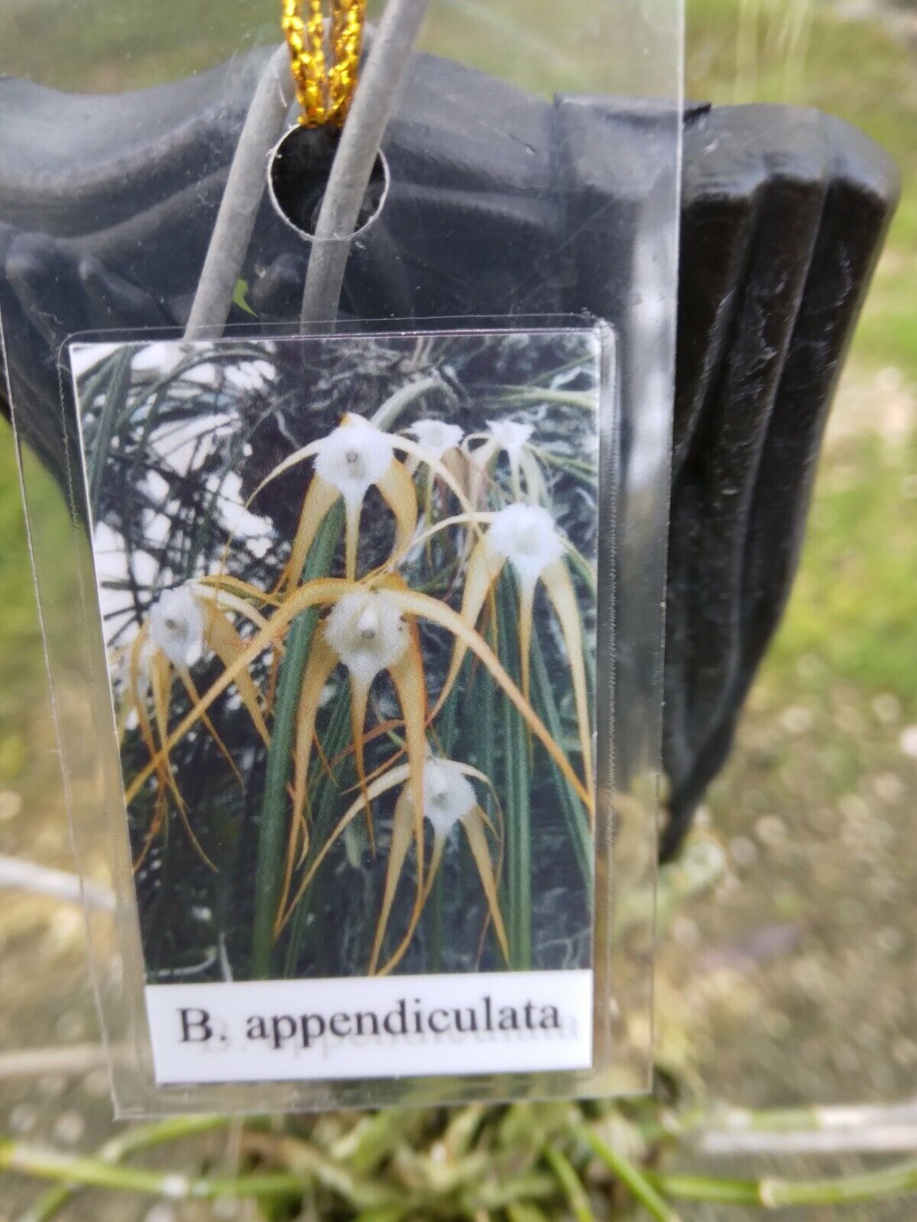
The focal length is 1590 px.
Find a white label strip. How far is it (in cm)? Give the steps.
Pixel: (370, 1026)
Edges: (153, 1032), (590, 1018)
Apparent span = sqrt((590 - 153)^2 + (1032 - 1018)^2) = 437 px
Real span: about 4.6 cm
Depth = focal length * real span / apparent span = 1590 * 4.6 / 437 = 16.7 cm
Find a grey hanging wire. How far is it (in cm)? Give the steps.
Pixel: (241, 199)
Edges: (199, 339), (285, 46)
Apparent span = sqrt((285 - 199)^2 + (339 - 46)^2) = 305 px
Real span: about 2.8 cm
Depth = focal length * real span / apparent span = 1590 * 2.8 / 305 = 14.6 cm
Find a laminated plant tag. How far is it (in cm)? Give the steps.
Pixel: (361, 692)
Edges: (330, 337), (385, 1077)
Apparent span = sqrt((385 - 330)^2 + (1077 - 337)^2) = 742 px
Real span: about 7.3 cm
Depth = focal length * real span / apparent span = 1590 * 7.3 / 742 = 15.6 cm
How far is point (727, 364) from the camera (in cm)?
16.5
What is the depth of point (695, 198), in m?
0.153
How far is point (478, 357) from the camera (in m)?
0.149
